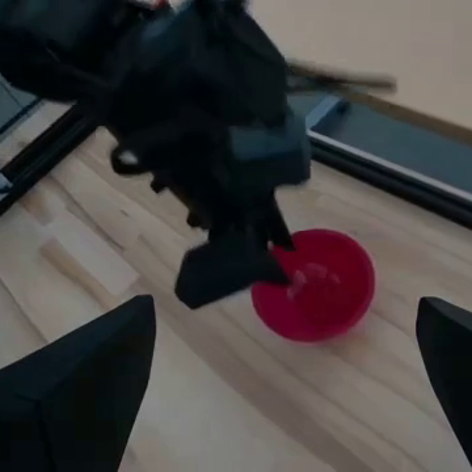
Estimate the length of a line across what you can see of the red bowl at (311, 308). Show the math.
Physical size: about 11.7 cm
Opposite edges: (288, 338), (344, 235)
Size in the image = sqrt((344 - 288)^2 + (338 - 235)^2) = 117 px
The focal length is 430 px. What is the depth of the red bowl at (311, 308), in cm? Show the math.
Depth = focal length * physical size / size in the image = 430 * 11.7 / 117 = 43.0 cm
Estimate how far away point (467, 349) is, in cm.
8.5
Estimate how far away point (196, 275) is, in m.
0.285
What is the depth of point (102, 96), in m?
0.250
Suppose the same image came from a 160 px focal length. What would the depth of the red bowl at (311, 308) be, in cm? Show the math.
Depth = focal length * physical size / size in the image = 160 * 11.7 / 117 = 16.0 cm
